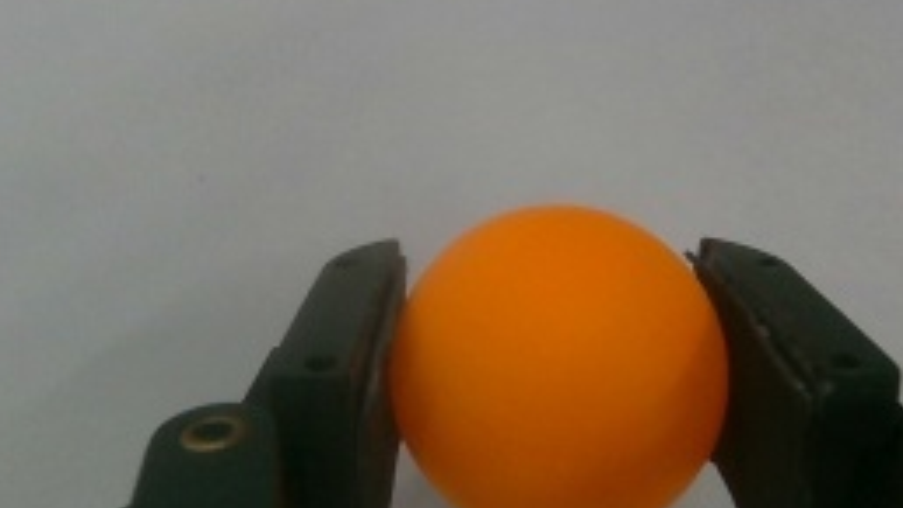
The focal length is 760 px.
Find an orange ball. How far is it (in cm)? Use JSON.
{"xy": [561, 355], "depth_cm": 6.7}
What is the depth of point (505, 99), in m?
0.179
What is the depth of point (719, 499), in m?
0.139
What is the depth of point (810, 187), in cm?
17.8
